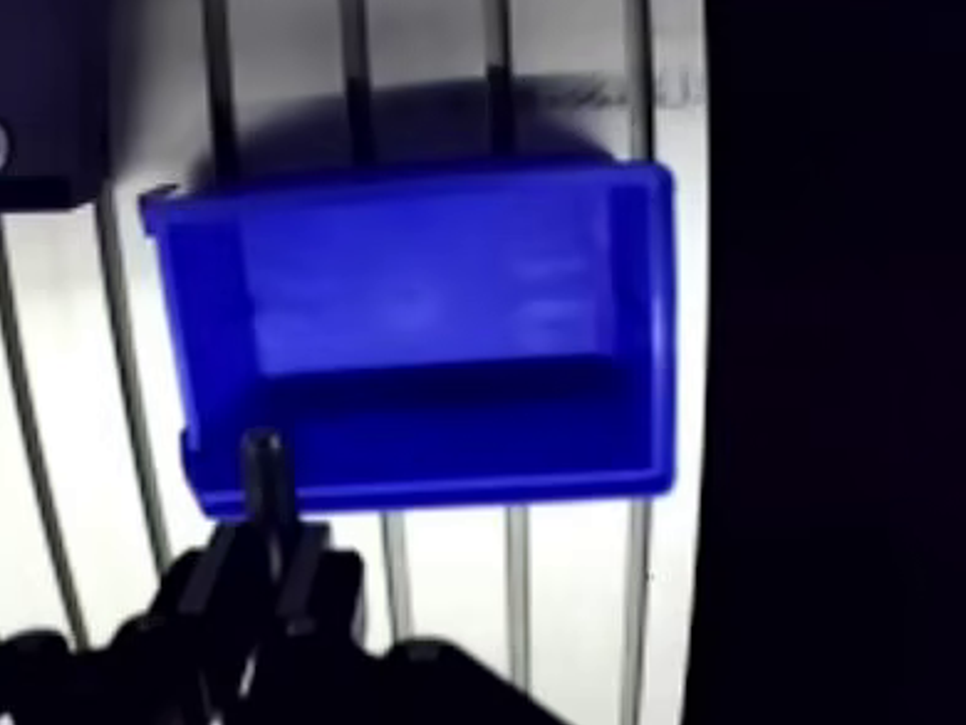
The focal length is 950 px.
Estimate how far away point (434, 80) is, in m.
0.315
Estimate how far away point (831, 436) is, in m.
1.349
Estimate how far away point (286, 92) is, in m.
0.318
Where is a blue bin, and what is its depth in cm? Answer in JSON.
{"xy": [422, 313], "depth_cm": 34.7}
